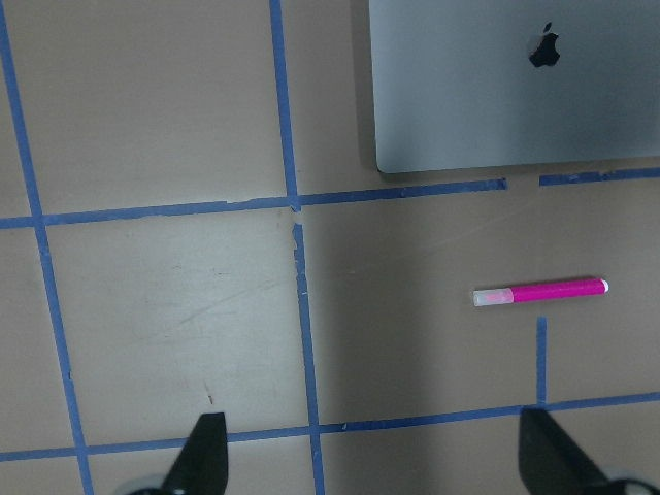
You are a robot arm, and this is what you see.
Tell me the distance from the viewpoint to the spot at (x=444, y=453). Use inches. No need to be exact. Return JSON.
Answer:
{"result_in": 20}
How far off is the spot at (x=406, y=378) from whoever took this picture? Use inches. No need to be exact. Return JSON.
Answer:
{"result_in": 20}
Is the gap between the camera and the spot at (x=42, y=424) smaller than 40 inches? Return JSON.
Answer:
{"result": true}
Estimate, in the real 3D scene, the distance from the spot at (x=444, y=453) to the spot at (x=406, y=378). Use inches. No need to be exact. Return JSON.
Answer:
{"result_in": 4}
